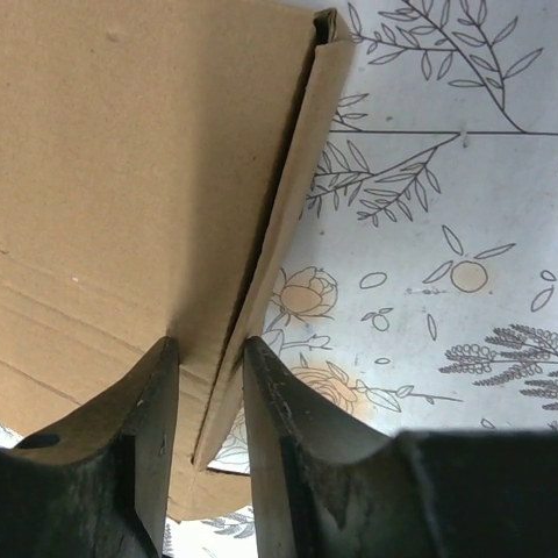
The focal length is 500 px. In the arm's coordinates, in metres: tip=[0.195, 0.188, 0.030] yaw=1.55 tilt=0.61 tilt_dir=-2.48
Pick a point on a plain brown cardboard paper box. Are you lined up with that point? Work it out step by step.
Plain brown cardboard paper box: pixel (58, 150)
Going straight down, the gripper lands at: (210, 346)
Error right in the image ≈ -0.043 m
Error up in the image ≈ 0.056 m
Image right, in the arm's axes = (cos(yaw), sin(yaw)) = (cos(1.55), sin(1.55)) = (0.021, 1.000)
Image up, in the arm's axes = (-sin(yaw), cos(yaw)) = (-1.000, 0.021)
Move = error right × image right + error up × image up = -0.043 × (0.021, 1.000) + 0.056 × (-1.000, 0.021) = (-0.057, -0.042) m
Goal = tip + move = (0.195, 0.188) + (-0.057, -0.042) = (0.138, 0.146) m
Distance to move = √((-0.057)² + (-0.042)²) = 0.071 m
Lined up (within 0.02 m)? 0.071 ≥ 0.02, so no
